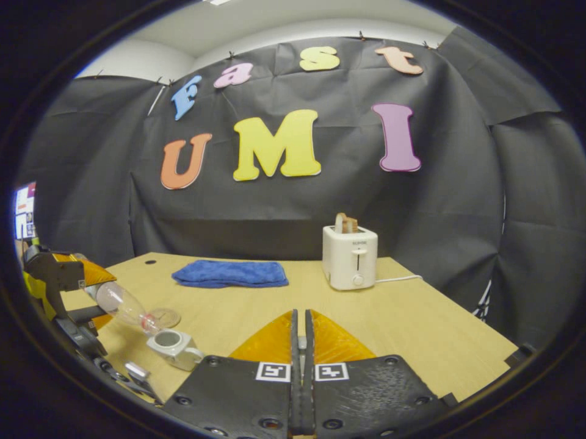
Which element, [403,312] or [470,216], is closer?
[403,312]

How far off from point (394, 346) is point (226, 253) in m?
0.73

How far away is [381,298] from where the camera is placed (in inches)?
15.87

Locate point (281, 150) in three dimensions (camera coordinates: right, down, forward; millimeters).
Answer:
(-44, -292, 706)

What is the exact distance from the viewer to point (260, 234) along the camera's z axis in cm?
75.8

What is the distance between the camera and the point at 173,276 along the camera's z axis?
0.51 m

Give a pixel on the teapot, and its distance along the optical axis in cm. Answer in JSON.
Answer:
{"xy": [174, 347], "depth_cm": 16.4}

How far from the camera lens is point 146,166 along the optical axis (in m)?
0.82

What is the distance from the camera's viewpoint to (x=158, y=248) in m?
0.88

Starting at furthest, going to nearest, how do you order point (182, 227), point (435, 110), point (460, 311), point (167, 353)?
point (182, 227) > point (435, 110) > point (460, 311) > point (167, 353)

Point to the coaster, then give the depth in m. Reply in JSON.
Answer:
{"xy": [164, 317], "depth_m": 0.309}

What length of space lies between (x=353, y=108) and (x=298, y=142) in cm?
25.8

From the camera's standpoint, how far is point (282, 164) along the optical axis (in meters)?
0.71

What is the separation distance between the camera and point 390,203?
2.085 feet

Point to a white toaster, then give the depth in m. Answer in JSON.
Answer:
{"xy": [349, 262], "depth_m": 0.460}

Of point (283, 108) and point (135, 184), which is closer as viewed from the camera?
point (283, 108)

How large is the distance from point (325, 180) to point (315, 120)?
0.27m

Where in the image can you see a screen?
[24, 211]

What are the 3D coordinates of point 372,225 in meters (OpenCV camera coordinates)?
(0.282, 0.021, 0.675)

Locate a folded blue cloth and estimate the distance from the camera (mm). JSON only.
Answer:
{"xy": [229, 274], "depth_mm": 550}

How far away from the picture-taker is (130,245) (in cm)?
84.6

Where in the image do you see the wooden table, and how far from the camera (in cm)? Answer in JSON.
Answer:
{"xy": [417, 329], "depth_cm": 25.6}

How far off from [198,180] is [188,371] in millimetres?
808
